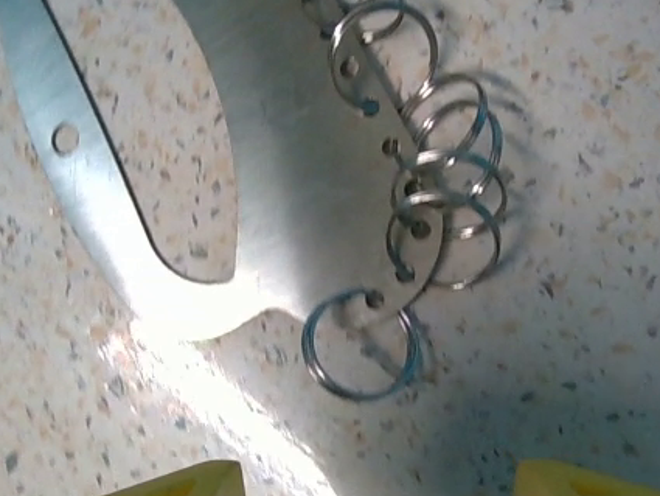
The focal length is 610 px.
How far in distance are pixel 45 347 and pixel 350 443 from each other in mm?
80

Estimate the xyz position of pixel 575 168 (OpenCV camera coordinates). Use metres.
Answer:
(0.049, -0.016, 0.118)

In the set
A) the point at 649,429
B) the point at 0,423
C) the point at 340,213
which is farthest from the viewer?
the point at 0,423

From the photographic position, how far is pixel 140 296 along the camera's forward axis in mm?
146

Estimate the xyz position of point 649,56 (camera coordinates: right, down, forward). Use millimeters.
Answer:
(63, -38, 116)

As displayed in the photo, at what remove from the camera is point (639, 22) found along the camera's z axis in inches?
4.60

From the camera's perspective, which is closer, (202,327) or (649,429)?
(649,429)

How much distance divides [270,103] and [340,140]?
0.02 metres

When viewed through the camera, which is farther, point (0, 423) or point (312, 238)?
point (0, 423)

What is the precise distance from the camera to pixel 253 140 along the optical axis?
139mm

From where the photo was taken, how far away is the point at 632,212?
11.4 cm

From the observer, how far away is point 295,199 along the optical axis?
13.5 cm

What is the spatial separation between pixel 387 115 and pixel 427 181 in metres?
0.02

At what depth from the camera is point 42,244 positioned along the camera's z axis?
15.5 cm

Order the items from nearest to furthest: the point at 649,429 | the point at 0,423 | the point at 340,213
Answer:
the point at 649,429, the point at 340,213, the point at 0,423

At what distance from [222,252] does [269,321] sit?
0.02 metres

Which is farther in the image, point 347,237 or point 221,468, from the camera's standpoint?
point 347,237

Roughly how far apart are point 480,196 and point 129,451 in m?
0.10

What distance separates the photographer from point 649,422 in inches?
4.36

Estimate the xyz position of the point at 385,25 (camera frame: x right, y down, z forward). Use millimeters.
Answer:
(12, -48, 133)

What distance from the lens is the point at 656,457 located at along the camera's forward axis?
0.361 ft

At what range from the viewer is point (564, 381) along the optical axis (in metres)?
0.12
